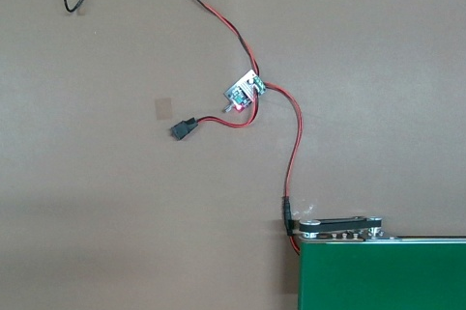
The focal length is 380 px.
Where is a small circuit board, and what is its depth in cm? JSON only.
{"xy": [242, 93], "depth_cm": 52.5}
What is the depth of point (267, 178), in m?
0.551
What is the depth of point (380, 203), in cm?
55.4
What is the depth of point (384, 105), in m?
0.531
